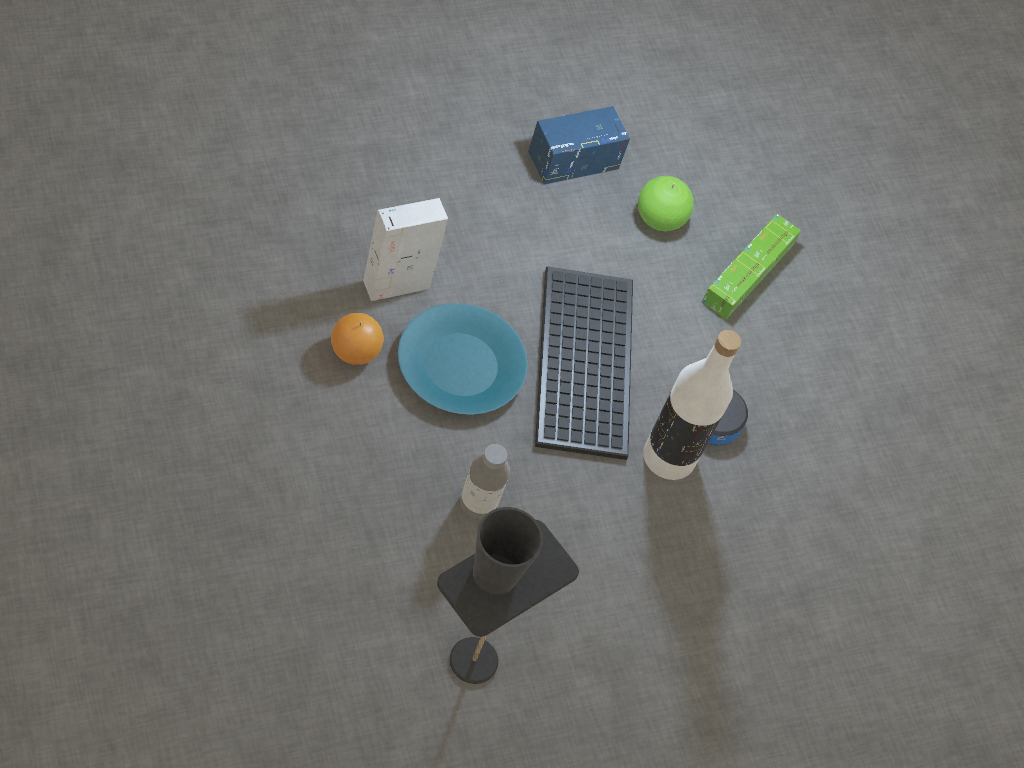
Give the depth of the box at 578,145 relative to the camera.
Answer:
2.80m.
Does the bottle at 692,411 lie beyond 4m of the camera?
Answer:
No.
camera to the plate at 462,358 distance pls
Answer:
2.65m.
